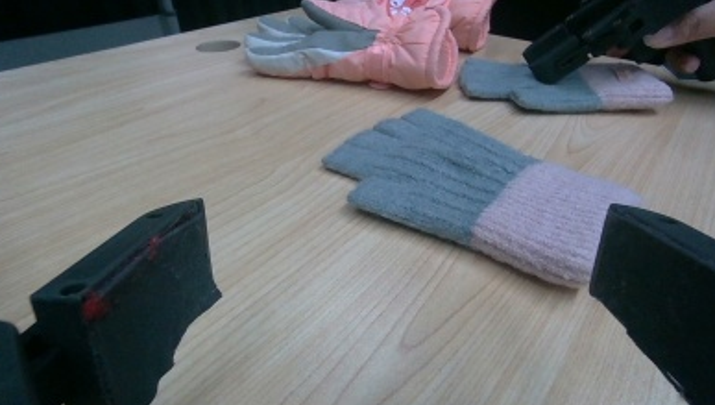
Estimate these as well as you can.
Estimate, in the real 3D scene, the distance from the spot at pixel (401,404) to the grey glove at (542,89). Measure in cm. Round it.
Somewhere around 28 centimeters.
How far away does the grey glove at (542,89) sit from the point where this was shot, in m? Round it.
Estimated at 0.32 meters.
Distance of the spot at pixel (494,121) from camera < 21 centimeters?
no
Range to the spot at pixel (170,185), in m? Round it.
Its depth is about 0.23 meters.
